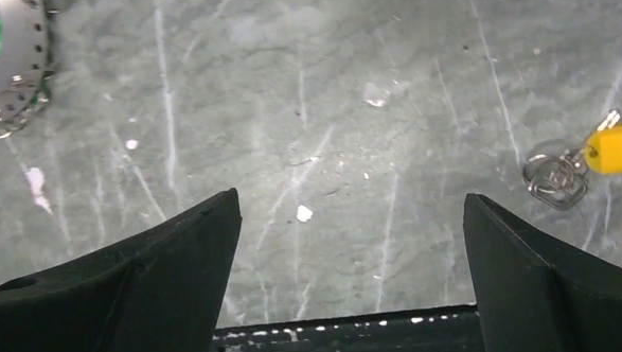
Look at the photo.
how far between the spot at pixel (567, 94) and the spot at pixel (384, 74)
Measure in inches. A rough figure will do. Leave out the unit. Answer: 3
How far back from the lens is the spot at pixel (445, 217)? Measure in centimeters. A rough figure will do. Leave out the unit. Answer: 23
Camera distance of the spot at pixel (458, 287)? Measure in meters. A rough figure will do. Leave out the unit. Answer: 0.25
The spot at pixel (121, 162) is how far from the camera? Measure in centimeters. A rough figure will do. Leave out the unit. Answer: 28
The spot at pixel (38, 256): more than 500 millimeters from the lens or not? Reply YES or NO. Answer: NO
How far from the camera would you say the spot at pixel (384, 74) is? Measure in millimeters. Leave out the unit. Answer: 211
